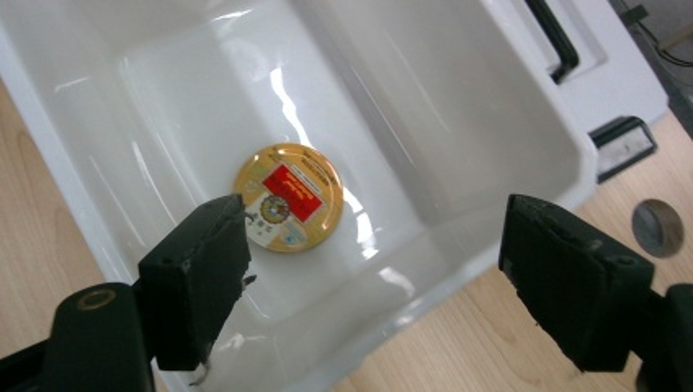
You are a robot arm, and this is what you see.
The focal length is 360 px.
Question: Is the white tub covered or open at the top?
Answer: The white tub is open at the top.

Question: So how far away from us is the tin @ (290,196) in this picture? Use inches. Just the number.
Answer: 8.7

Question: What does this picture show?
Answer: A round gold tin with a red label lies in a glossy white tub on a light wood surface, with two black gripper fingers in the foreground.

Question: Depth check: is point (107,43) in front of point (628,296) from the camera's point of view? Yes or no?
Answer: No

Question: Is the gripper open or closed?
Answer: The gripper is open, with its two black fingers spread well apart.

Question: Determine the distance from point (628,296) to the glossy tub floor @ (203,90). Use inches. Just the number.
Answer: 10.2

